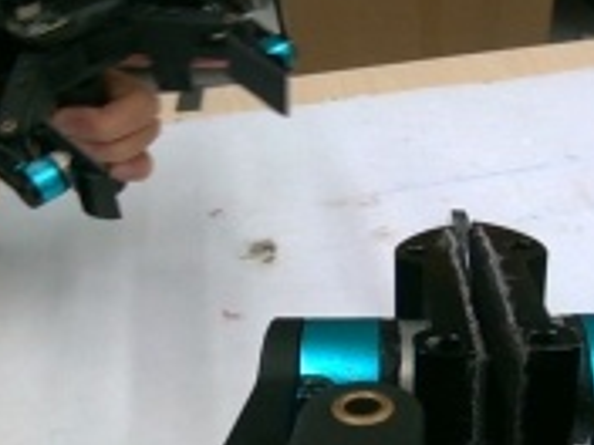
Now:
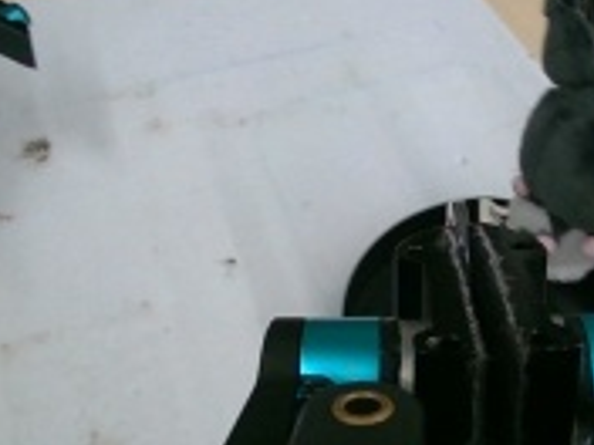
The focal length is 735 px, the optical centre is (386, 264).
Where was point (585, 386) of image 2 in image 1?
on the gripper
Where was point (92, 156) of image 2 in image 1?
[318, 260]
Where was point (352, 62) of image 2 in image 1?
[581, 183]
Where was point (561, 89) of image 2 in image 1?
out of view
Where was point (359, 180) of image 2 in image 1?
out of view
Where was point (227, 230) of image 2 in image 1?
hidden
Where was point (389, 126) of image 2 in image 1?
out of view
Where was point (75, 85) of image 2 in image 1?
[299, 192]
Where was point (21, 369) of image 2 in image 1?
out of view
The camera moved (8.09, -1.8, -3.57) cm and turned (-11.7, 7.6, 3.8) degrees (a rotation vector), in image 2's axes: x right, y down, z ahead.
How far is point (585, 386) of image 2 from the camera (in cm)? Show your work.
Same point in image 1: it moves with the camera, so can't triangulate
Estimated depth: about 8.3 cm
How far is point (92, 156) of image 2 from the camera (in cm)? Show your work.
Same point in image 1: (318, 260)
Lens distortion: small
Corrected for the turn = (318, 260) rotated by (11.7, -7.6, -3.8) degrees = (210, 114)
Parallax in x = 210 - 92 = 118 px
Pixels from centre = 210 - 386 = -176 px
Depth = (focal length * move right - pixels from centre * move ahead) / parallax = (735 * 8.09 - (-176) * (-3.57)) / 118 = (5946.15 - 628.32) / 118 = 5317.83 / 118 = 45.1 cm
